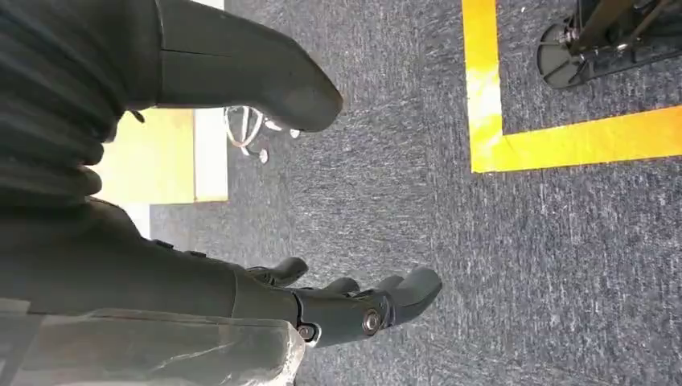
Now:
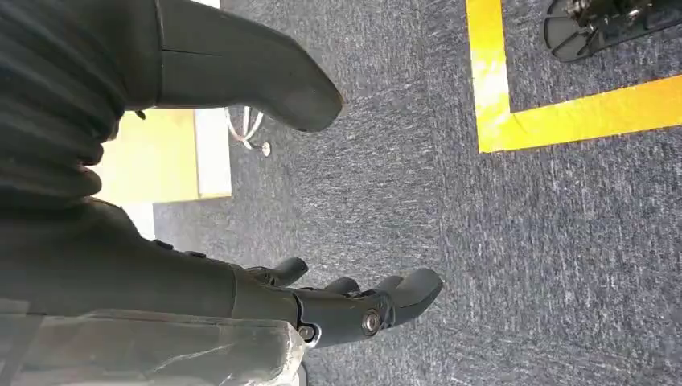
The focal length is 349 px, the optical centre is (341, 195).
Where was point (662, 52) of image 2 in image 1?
[649, 85]
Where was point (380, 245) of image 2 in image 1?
[371, 258]
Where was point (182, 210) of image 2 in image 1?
[178, 212]
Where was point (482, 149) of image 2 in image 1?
[474, 169]
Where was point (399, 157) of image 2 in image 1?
[393, 171]
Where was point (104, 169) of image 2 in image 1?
[104, 169]
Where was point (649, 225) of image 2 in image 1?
[633, 253]
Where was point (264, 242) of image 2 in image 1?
[257, 248]
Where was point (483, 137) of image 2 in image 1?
[476, 157]
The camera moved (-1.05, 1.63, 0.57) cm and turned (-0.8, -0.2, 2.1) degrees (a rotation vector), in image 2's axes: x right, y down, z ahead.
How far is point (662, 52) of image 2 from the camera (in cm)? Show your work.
Match in image 1: (649, 85)
Lens distortion: small
Without the rotation = (649, 85) rotated by (0.8, 0.2, -2.1) degrees = (648, 68)
Shift in y = 68 - 52 = 16 px
Pixels from centre = 68 - 195 = -127 px
Depth = (focal length * move down - pixels from centre * move ahead) / shift = (349 * 1.63 - (-127) * 0.57) / 16 = (568.87 - (-72.39)) / 16 = 641.26 / 16 = 40.1 cm
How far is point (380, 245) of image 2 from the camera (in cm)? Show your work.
Match in image 1: (371, 258)
Lens distortion: small
Without the rotation = (371, 258) rotated by (0.8, 0.2, -2.1) degrees = (374, 252)
Shift in y = 252 - 245 = 7 px, too small to triangulate
Estimated depth ~ 77.0 cm
